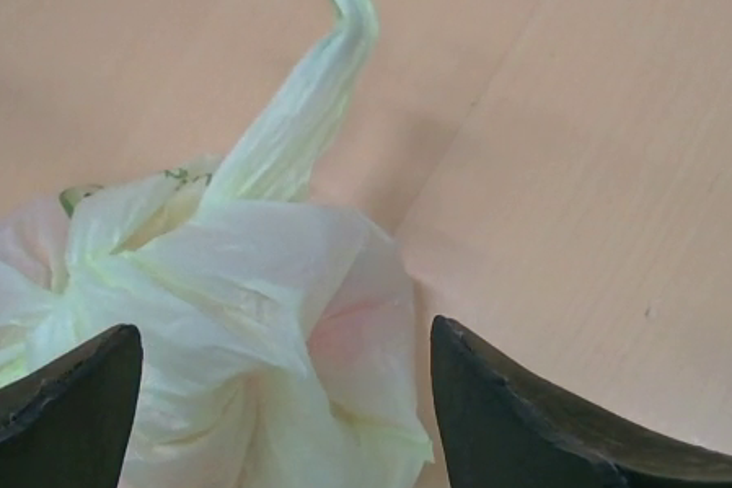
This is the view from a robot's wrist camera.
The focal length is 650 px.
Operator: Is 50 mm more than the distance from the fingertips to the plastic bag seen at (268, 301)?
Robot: no
